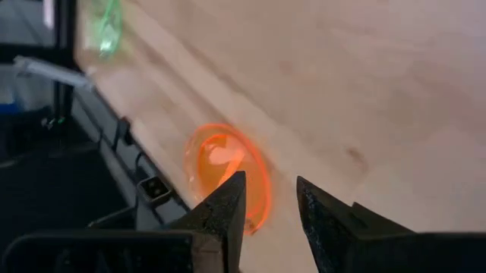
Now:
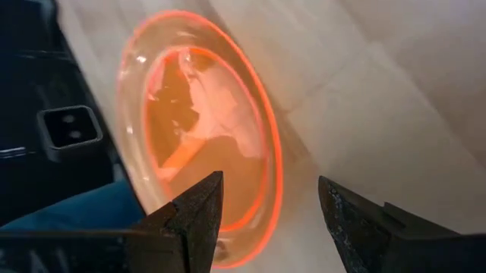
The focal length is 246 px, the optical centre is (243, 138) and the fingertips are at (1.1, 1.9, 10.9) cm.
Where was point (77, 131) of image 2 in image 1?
[158, 189]
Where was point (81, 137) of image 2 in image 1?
[160, 192]
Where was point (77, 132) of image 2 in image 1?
[158, 190]
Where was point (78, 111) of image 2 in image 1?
[154, 179]
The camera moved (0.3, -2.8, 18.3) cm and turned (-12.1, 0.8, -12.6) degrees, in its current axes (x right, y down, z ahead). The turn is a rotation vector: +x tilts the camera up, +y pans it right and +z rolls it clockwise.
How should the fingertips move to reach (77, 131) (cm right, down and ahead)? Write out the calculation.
Same point in image 1: (158, 189)
Lens distortion: small
With the camera's turn undone = (158, 189) rotated by (12.1, -0.8, 12.6) degrees = (152, 117)
Parallax in x = 152 - 77 = 75 px
Pixels from centre = 152 - 243 = -91 px
Depth = (focal length × move right - pixels from centre × move ahead) / parallax = (246 × 0.3 - (-91) × 18.3) / 75 = (73.8 - (-1665.3)) / 75 = 1739.1 / 75 = 23.2 cm
Right of the camera ≈ -15.9 cm
Down from the camera ≈ -0.7 cm
From the fingertips = (right, down, depth) - fingertips = (-15.9, -0.7, 23.2) - (1.1, 1.9, 10.9) = (-17.0, -2.6, 12.3) cm
Between the fingers? no
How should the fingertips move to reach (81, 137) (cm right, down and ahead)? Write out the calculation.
Same point in image 1: (160, 192)
Lens distortion: small
With the camera's turn undone = (160, 192) rotated by (12.1, -0.8, 12.6) degrees = (153, 120)
Parallax in x = 153 - 81 = 72 px
Pixels from centre = 153 - 243 = -90 px
Depth = (focal length × move right - pixels from centre × move ahead) / parallax = (246 × 0.3 - (-90) × 18.3) / 72 = (73.8 - (-1647)) / 72 = 1720.8 / 72 = 23.9 cm
Right of the camera ≈ -16.0 cm
Down from the camera ≈ -0.1 cm
From the fingertips = (right, down, depth) - fingertips = (-16.0, -0.1, 23.9) - (1.1, 1.9, 10.9) = (-17.1, -2.0, 13.0) cm
Between the fingers? no
